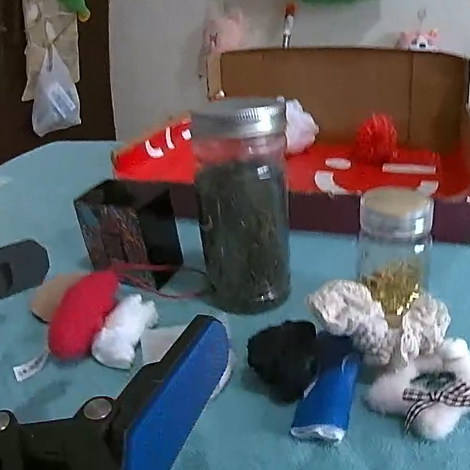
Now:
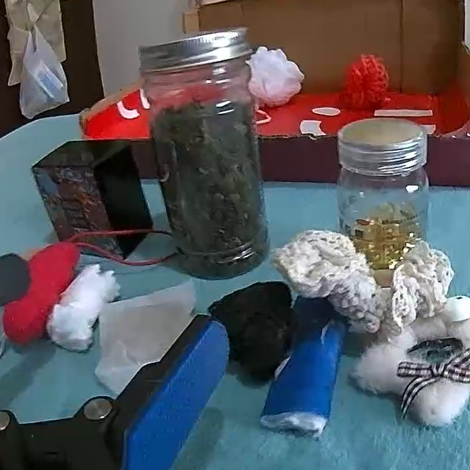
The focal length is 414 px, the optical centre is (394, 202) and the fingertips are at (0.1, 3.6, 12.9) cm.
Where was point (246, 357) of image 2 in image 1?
[278, 381]
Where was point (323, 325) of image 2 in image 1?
[343, 357]
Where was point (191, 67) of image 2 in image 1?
[239, 137]
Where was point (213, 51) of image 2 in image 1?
[257, 123]
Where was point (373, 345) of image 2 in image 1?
[383, 374]
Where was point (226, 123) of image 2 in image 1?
[264, 184]
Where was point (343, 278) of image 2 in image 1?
[365, 320]
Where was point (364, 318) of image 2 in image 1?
[377, 353]
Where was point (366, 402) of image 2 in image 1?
[376, 420]
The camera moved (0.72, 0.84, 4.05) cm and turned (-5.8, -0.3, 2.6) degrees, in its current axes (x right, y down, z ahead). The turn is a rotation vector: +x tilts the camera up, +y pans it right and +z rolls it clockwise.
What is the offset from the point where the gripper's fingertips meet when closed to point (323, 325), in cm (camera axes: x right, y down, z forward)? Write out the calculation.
Match in image 1: (343, 357)
Lens distortion: small
With the camera's turn undone = (343, 357) rotated by (5.8, 0.3, -2.6) degrees = (353, 313)
Disparity in x = 353 - 323 = 30 px
Pixels from centre = 353 - 394 = -41 px
Depth = (focal length * move right - pixels from centre * move ahead) / disparity = (414 * 0.72 - (-41) * 4.05) / 30 = (298.08 - (-166.05)) / 30 = 464.13 / 30 = 15.5 cm
Right of the camera: about -2.8 cm
Down from the camera: about 4.8 cm
Offset = (right, down, depth) - fingertips = (-2.8, 4.8, 15.5) - (0.1, 3.6, 12.9) = (-2.9, 1.2, 2.6) cm
Is that point where the fingertips would close? no
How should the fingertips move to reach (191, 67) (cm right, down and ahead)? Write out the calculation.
Match in image 1: (239, 137)
Lens distortion: too large to triangulate
Depth by eye: about 15.9 cm
Right of the camera: about -8.9 cm
Down from the camera: about -5.9 cm
Offset = (right, down, depth) - fingertips = (-8.9, -5.9, 15.9) - (0.1, 3.6, 12.9) = (-9.0, -9.5, 3.0) cm
Is that point where the fingertips would close? no
